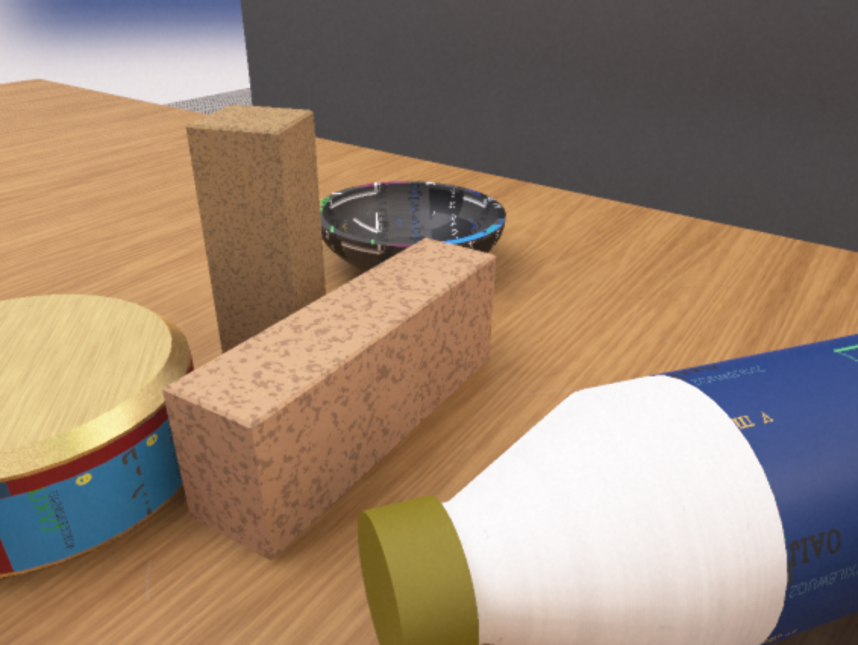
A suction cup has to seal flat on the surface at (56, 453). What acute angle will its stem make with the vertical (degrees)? 46 deg
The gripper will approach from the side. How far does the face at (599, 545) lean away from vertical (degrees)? 39 deg
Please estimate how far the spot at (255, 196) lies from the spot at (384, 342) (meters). 0.061 metres
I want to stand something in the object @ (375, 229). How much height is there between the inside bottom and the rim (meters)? 0.021 metres
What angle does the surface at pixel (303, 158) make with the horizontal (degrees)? 90 deg
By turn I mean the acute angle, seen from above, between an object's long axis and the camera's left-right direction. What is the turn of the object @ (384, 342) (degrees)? 58 deg
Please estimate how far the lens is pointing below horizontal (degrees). 28 deg
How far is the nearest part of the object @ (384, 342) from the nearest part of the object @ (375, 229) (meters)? 0.026 metres
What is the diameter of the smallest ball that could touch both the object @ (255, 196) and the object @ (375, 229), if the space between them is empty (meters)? 0.034 metres
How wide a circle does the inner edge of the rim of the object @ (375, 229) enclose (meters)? 0.076 metres
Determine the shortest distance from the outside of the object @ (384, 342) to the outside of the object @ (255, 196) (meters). 0.018 metres
